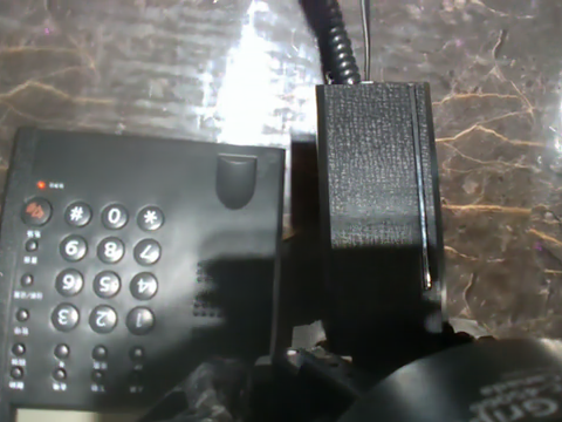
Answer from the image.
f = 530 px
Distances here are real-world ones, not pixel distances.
* **Euclidean the point at (x=280, y=106)–the point at (x=123, y=163):** 3.7 in
* **the point at (x=67, y=167) camera distance:** 11.0 in
* **larger camera distance the point at (x=280, y=106) or the point at (x=134, y=386):** The point at (x=280, y=106)
* **camera-to-point at (x=123, y=163) distance:** 11.2 in
* **the point at (x=132, y=254) z-depth:** 10.8 in
* **the point at (x=145, y=280) camera distance:** 10.8 in
